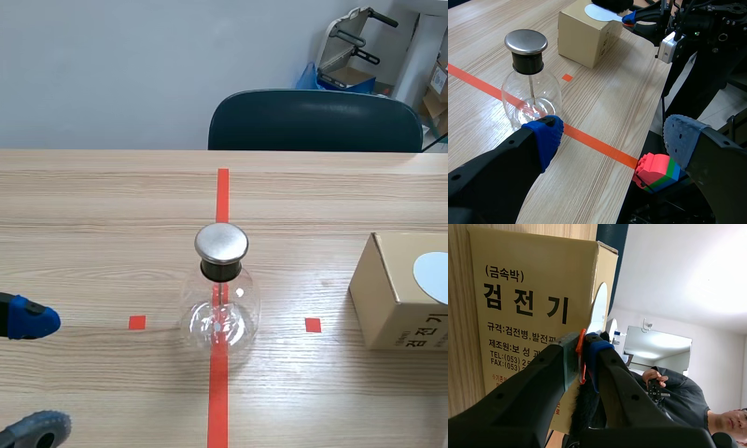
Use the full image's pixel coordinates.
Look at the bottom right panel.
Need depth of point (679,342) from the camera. 260.7 centimeters.
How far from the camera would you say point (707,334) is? 246.1 centimeters.
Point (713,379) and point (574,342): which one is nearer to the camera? Point (574,342).
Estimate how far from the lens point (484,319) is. 15.6 centimeters.
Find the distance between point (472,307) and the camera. 15.2 centimeters.
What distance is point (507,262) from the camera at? 13.4 centimeters.
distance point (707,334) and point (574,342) 278.1 centimeters.
